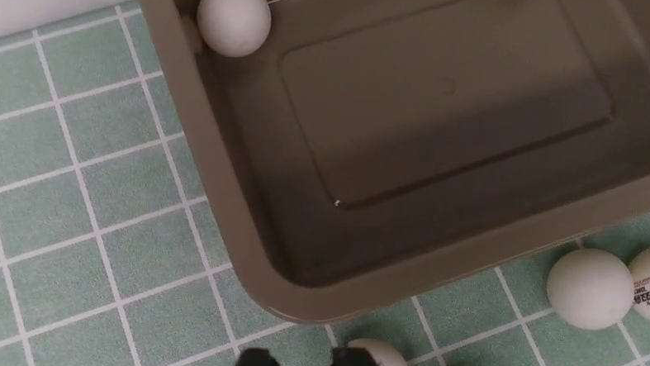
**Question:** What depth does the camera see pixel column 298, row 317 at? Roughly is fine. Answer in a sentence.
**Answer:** The distance between the lens and pixel column 298, row 317 is 0.29 m.

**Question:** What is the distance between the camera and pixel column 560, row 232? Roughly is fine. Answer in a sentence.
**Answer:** Pixel column 560, row 232 appears at a camera distance of 0.31 m.

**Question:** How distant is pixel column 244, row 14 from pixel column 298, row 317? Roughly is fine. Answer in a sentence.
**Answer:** The real-world distance between pixel column 298, row 317 and pixel column 244, row 14 is approximately 0.18 m.

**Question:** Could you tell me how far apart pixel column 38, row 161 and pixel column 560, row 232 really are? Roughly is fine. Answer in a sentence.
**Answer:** distance from pixel column 38, row 161 to pixel column 560, row 232 is roughly 0.26 m

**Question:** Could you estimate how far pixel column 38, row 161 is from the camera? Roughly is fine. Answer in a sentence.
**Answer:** The range from the camera to pixel column 38, row 161 is 0.39 m.

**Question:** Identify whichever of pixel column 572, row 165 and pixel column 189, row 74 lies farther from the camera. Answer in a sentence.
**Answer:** Comparing how far pixel column 572, row 165 and pixel column 189, row 74 are from the camera, the farther is pixel column 572, row 165.

